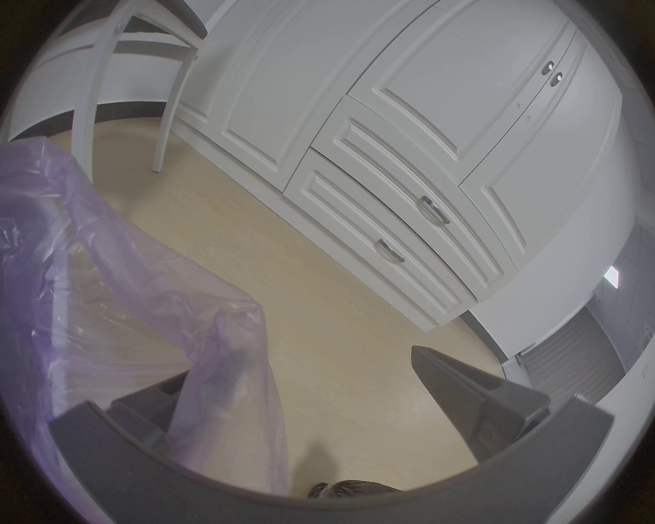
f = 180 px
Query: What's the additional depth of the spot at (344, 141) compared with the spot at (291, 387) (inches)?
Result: 6.1 inches.
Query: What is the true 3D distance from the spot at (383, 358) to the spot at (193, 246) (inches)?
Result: 22.3 inches.
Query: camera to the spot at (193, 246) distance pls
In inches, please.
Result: 13.3 inches.
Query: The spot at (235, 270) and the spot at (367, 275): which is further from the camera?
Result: The spot at (367, 275).
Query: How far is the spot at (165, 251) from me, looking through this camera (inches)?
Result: 11.2 inches.
